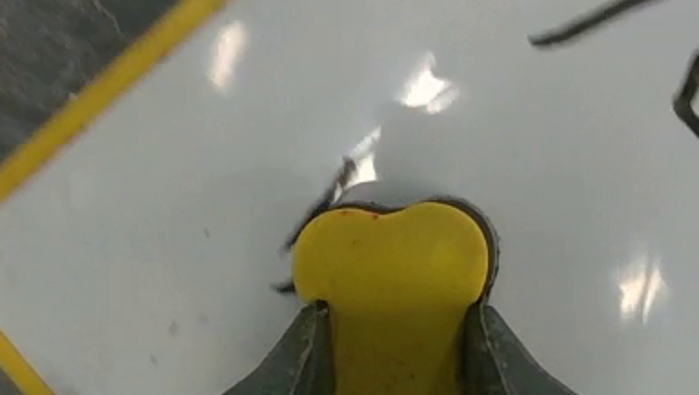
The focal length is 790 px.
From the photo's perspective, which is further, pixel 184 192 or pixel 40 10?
pixel 40 10

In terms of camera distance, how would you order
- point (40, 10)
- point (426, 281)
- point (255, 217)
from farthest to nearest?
1. point (40, 10)
2. point (255, 217)
3. point (426, 281)

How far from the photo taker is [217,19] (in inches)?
6.17

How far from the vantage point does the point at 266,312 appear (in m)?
0.168

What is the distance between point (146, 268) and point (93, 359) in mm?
25

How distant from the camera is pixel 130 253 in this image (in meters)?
0.169

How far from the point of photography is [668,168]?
0.485 feet

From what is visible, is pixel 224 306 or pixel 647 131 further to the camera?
pixel 224 306

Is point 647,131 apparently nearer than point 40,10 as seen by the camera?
Yes

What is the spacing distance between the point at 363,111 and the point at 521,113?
0.031 metres

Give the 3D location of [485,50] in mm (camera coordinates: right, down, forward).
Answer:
(26, -28, 149)

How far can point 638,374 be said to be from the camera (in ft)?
0.515

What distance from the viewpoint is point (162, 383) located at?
17.5cm

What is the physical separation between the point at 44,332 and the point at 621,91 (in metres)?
0.131

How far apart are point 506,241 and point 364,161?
0.033 meters

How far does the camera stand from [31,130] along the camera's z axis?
0.710ft

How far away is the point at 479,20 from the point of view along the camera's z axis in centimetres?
14.8

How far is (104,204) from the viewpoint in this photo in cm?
16.8

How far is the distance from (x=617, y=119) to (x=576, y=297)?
3.7cm

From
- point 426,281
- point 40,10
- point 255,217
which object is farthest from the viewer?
point 40,10

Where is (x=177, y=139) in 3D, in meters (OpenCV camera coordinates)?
(-0.034, -0.012, 0.163)

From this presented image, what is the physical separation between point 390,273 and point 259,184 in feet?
0.121

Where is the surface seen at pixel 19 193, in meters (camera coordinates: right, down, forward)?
(-0.069, -0.001, 0.171)
